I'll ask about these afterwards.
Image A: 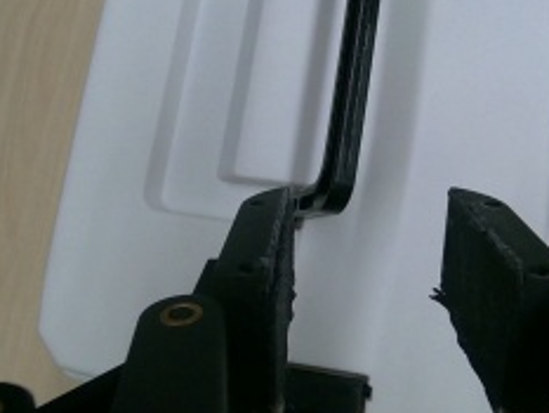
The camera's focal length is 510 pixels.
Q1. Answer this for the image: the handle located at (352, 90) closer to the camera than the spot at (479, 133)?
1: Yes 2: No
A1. 1

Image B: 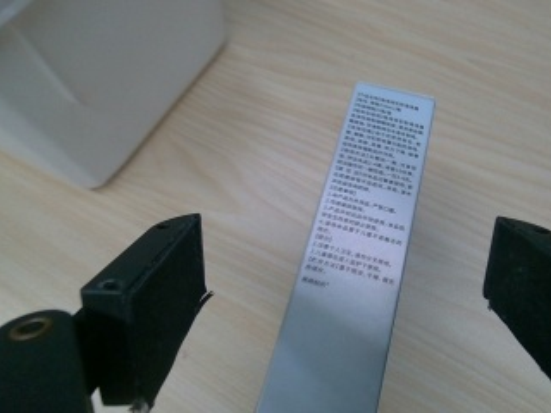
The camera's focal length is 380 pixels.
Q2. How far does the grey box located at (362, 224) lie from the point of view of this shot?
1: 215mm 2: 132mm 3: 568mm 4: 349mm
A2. 2

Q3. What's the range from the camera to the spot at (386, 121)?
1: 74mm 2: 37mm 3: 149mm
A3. 3

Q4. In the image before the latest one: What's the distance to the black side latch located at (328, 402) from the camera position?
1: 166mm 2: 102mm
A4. 1

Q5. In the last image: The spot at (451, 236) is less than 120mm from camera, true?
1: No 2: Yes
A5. 1

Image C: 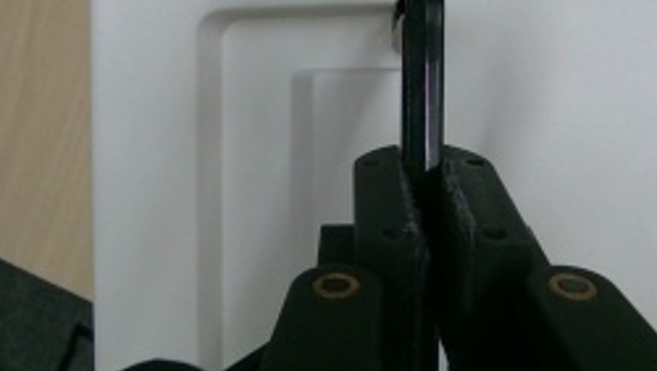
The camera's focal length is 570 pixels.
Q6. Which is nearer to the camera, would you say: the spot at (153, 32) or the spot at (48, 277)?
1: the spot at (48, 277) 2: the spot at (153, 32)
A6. 2

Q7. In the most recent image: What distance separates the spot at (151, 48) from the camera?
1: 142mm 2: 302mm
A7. 1

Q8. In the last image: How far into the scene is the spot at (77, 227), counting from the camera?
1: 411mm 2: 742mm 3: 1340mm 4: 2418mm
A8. 1

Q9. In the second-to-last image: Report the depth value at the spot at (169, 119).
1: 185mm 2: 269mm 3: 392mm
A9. 2

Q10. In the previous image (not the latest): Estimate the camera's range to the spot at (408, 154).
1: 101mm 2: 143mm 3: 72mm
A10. 2

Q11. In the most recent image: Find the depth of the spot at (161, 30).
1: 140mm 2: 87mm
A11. 1

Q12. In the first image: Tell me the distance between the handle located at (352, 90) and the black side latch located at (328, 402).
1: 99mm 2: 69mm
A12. 1

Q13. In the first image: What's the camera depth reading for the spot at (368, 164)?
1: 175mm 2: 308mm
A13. 1

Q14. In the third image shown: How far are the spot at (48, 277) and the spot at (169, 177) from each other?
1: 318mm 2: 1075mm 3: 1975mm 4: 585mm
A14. 1

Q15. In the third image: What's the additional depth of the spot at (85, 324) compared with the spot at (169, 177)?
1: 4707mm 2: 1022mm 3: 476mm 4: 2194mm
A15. 2

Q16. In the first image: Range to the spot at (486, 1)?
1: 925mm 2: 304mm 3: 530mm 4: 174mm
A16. 4

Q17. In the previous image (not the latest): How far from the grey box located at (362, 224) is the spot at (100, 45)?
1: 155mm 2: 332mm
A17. 1

